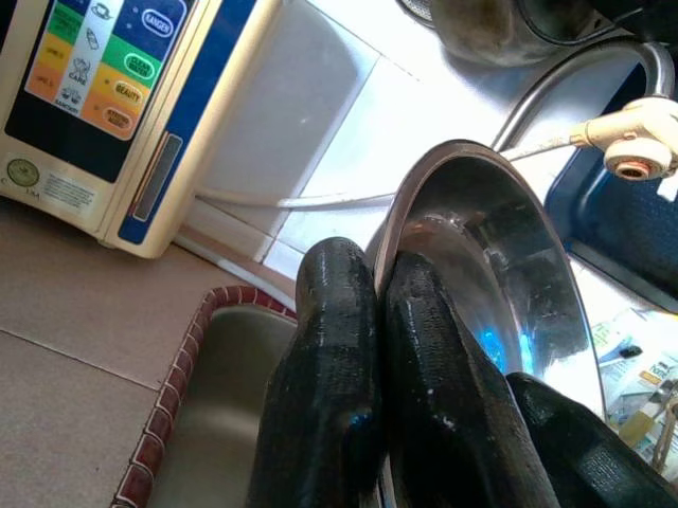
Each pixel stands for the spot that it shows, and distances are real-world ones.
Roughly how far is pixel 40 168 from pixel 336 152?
283 mm

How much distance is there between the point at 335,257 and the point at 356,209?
42.3cm

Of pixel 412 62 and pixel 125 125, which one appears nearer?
pixel 125 125

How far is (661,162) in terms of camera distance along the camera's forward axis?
0.30 metres

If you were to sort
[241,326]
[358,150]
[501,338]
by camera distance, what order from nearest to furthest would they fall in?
[501,338] → [241,326] → [358,150]

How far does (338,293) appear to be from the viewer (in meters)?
0.07

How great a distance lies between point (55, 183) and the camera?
29.3 centimetres

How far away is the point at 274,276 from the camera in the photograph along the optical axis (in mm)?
505

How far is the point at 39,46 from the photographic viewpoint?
264 millimetres

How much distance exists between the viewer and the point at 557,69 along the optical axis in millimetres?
439

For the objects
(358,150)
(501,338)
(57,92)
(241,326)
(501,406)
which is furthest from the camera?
(358,150)

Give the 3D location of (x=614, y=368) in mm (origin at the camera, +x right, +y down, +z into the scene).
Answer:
(365, 151, 566)

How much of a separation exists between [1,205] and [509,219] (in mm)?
357

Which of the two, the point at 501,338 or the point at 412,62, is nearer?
the point at 501,338

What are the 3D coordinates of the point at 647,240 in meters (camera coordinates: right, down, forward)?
(0.363, -0.018, 0.502)

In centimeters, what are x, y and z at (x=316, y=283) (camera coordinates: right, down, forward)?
(-0.5, 0.5, 8.1)

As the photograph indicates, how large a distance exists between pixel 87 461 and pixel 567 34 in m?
0.47

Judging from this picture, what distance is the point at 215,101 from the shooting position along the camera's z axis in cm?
29.5

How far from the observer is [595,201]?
0.50 meters

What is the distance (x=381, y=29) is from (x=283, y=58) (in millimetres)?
109

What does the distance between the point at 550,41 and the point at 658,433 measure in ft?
2.01

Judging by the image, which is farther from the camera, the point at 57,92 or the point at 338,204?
the point at 338,204

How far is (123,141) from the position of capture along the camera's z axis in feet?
0.96
